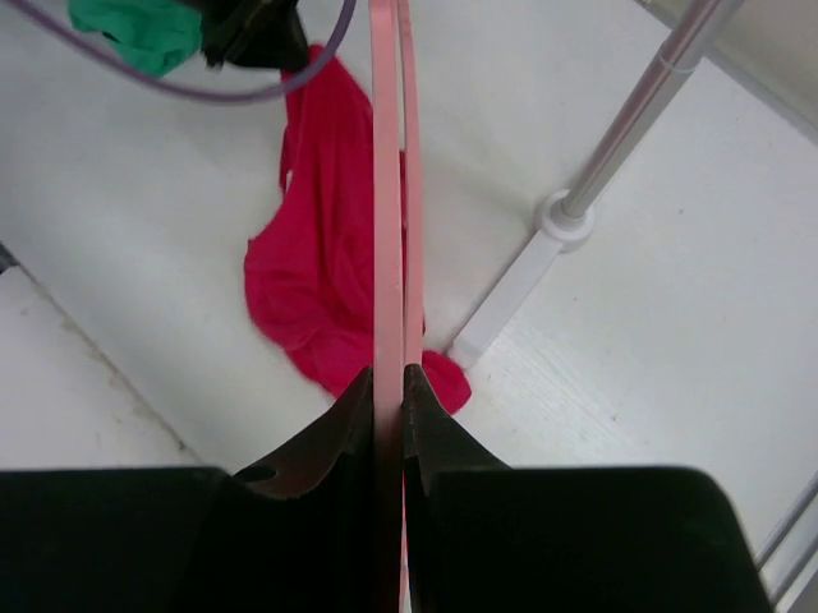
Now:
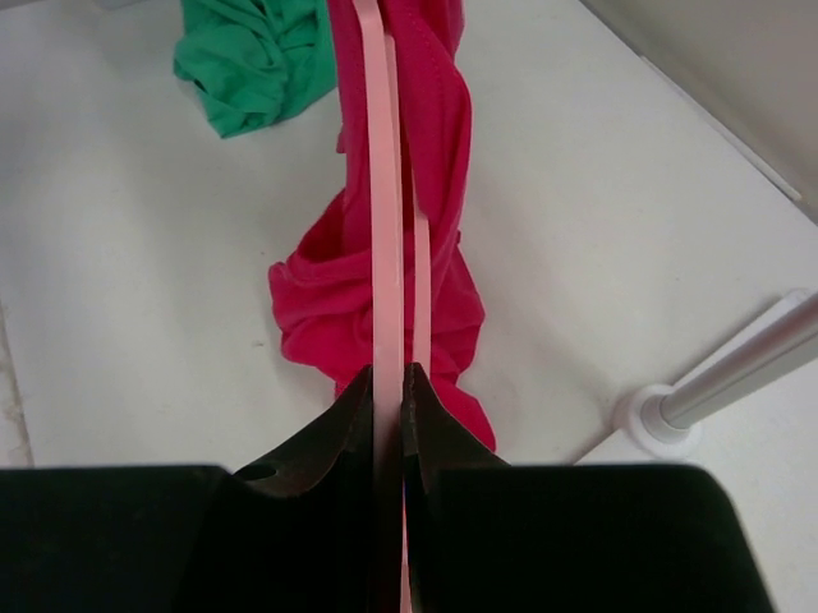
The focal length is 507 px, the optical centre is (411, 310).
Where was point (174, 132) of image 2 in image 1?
[104, 88]
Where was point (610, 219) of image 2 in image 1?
[500, 64]
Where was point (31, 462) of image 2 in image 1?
[128, 383]
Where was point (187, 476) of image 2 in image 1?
on the gripper
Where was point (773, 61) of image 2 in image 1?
out of view
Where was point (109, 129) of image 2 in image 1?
[43, 102]
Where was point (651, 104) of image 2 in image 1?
out of view
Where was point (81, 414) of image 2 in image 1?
[146, 340]
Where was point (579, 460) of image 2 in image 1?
[516, 260]
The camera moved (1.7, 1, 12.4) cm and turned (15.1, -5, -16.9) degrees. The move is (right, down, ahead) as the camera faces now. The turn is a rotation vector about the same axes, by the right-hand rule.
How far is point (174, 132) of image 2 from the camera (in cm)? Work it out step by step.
Match in image 1: (104, 88)
Lens distortion: small
Without the rotation = (104, 88) rotated by (-15.1, 5, 16.9) degrees = (234, 176)
Shift in x = 234 - 174 = 60 px
Pixels from centre = 234 - 411 = -177 px
Depth = (focal length · move right - pixels from centre · move ahead) / shift = (507 · 1.7 - (-177) · 12.4) / 60 = (861.9 - (-2194.8)) / 60 = 3056.7 / 60 = 50.9 cm
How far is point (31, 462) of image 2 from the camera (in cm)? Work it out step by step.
Match in image 1: (128, 383)
Lens distortion: small
Without the rotation = (128, 383) rotated by (-15.1, 5, 16.9) degrees = (142, 436)
Shift in x = 142 - 31 = 111 px
Pixels from centre = 142 - 411 = -269 px
Depth = (focal length · move right - pixels from centre · move ahead) / shift = (507 · 1.7 - (-269) · 12.4) / 111 = (861.9 - (-3335.6)) / 111 = 4197.5 / 111 = 37.8 cm
